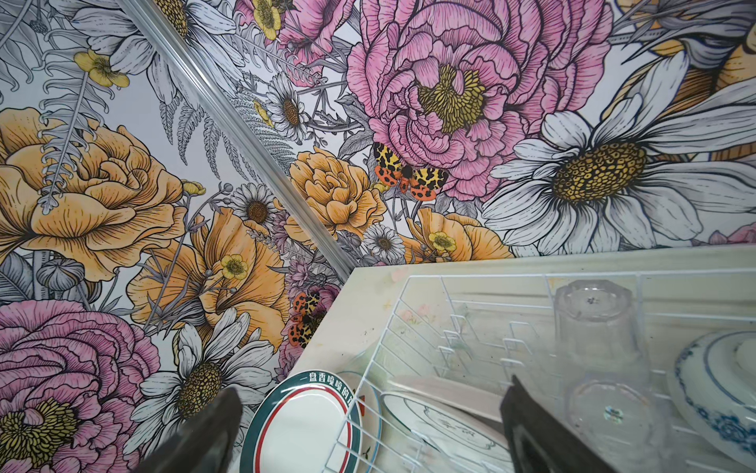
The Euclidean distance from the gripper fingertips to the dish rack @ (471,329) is 0.411 m.
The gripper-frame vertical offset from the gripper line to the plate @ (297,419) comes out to 0.355 m down.
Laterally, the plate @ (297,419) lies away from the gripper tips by 0.120 m to the left.
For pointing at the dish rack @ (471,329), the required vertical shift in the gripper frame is down.
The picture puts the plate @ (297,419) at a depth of 0.451 m.
